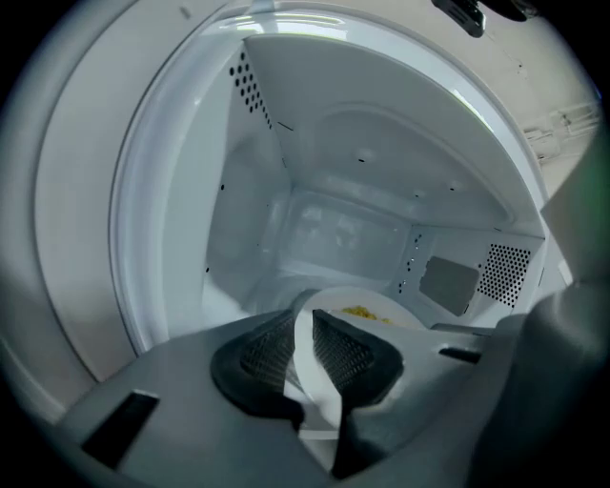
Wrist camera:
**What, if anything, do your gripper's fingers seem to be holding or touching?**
Your fingers seem to be at the edge of a white plate.

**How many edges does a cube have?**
Twelve

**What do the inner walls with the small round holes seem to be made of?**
Painted metal

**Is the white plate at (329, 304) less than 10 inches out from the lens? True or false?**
True.

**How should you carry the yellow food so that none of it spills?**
Keep it level and move slowly

